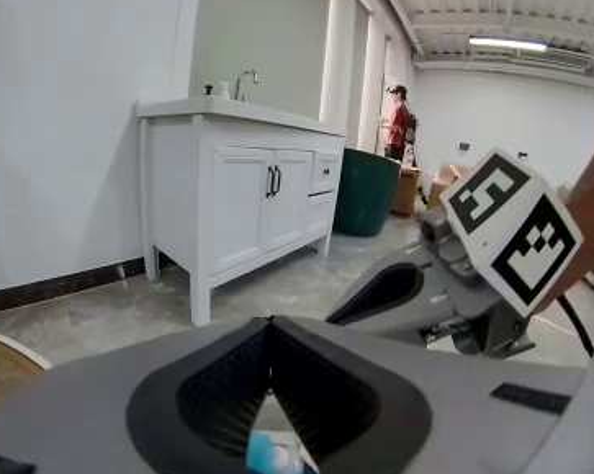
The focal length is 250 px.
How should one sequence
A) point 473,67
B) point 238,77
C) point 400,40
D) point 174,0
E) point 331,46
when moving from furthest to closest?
point 473,67 > point 400,40 > point 331,46 > point 238,77 > point 174,0

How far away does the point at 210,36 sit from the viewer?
102.1 centimetres

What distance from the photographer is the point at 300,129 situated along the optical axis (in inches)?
39.16

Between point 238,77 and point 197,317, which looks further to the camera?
point 238,77

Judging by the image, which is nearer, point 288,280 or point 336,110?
point 288,280

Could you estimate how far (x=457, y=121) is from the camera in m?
4.13

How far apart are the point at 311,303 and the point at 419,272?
1033 millimetres

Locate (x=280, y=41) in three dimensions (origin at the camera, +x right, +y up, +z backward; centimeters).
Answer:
(-8.8, 141.2, -144.4)

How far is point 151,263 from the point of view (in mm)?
1071

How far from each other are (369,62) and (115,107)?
10.330 ft

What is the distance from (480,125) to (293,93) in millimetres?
4319

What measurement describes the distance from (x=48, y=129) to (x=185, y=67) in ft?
2.20

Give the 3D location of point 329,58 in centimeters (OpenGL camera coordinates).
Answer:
(36.5, 173.1, -202.3)

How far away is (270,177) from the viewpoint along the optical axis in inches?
37.20

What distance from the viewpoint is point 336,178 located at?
1.42 meters

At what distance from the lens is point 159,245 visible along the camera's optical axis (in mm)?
1006

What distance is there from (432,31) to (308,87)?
3373 millimetres

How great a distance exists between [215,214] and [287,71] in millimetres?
1455

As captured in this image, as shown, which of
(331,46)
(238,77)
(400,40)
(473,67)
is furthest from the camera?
(473,67)

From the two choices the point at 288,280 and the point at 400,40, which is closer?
the point at 288,280

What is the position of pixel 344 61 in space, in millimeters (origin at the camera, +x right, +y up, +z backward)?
(511, 1696, -2032)

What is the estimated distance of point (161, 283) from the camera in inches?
42.75

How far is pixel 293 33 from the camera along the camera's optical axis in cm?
151.7
